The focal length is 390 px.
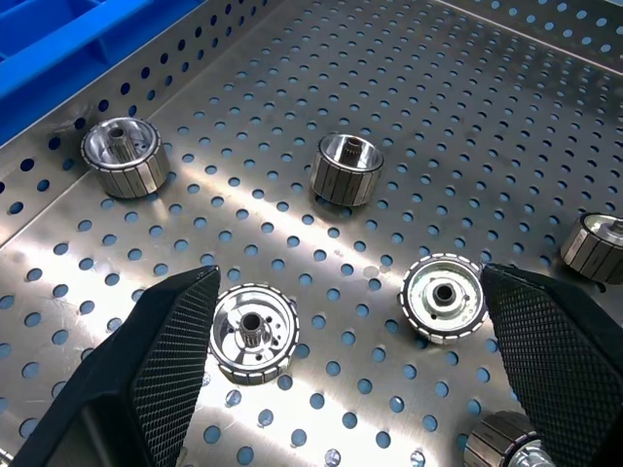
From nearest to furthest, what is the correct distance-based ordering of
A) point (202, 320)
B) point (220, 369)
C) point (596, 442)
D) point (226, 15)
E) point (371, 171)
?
point (596, 442), point (202, 320), point (220, 369), point (371, 171), point (226, 15)

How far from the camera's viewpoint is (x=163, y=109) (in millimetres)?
242

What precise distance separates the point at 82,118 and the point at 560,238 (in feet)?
0.91

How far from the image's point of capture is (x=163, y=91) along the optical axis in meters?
0.24

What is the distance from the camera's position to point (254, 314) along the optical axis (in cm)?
15.6

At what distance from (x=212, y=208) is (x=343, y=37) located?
0.19 metres

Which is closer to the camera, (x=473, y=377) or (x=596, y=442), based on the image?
(x=596, y=442)

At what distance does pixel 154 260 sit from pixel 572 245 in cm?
22.5

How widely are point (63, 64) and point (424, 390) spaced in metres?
0.23

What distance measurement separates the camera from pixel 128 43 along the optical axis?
0.20 metres

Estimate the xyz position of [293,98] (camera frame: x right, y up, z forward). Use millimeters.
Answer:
(-9, 93, 263)

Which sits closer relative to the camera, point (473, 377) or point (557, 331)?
point (557, 331)

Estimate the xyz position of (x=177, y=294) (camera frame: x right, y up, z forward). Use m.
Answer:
(-0.026, -0.012, 0.077)

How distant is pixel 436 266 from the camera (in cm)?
18.5

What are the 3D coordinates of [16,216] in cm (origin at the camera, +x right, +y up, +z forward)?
(-14.1, 0.9, 18.6)

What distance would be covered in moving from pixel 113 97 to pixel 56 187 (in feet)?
0.18

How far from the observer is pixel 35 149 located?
17.9 cm

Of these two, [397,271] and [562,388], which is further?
[397,271]

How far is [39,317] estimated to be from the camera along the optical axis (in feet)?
0.56

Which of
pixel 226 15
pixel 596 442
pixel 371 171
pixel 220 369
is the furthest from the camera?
pixel 226 15

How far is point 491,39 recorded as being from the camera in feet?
1.09

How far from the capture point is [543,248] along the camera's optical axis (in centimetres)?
22.7

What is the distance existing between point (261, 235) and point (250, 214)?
0.01m
